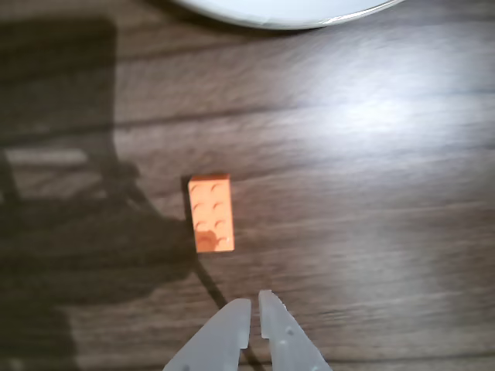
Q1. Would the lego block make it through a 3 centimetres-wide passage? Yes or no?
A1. yes

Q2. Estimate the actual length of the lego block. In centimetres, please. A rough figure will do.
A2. Estimated 3 centimetres.

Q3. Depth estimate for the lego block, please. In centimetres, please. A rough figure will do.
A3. Maybe 11 centimetres.

